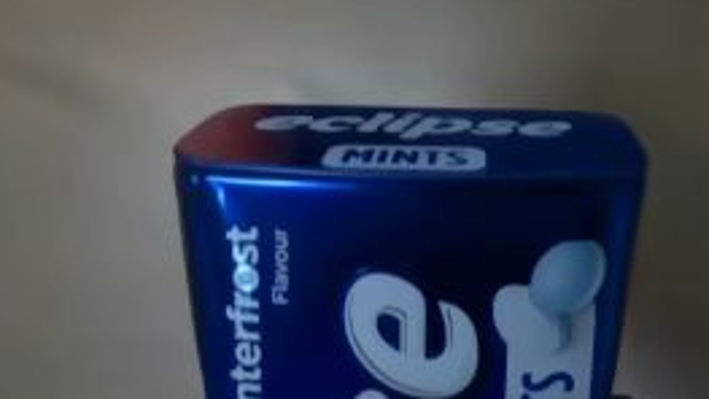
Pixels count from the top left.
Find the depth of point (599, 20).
23.1 cm
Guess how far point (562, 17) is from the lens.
23.3 cm
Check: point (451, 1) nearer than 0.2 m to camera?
no
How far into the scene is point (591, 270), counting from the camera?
6.8 cm
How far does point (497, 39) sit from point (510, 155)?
17.4 cm
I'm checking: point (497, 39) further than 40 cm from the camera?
no
